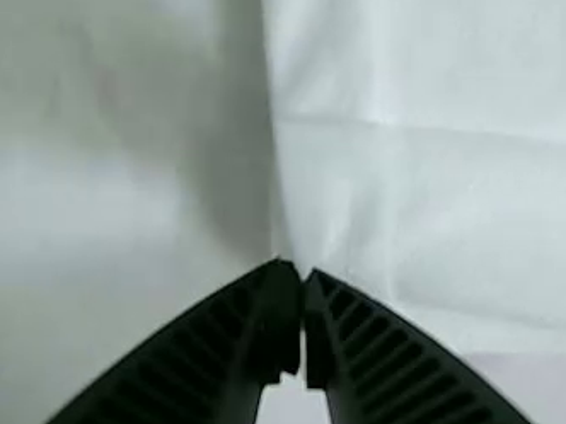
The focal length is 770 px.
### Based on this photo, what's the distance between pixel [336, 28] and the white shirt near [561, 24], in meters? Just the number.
0.040

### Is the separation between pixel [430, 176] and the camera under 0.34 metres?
Yes

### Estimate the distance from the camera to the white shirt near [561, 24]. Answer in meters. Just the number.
0.132

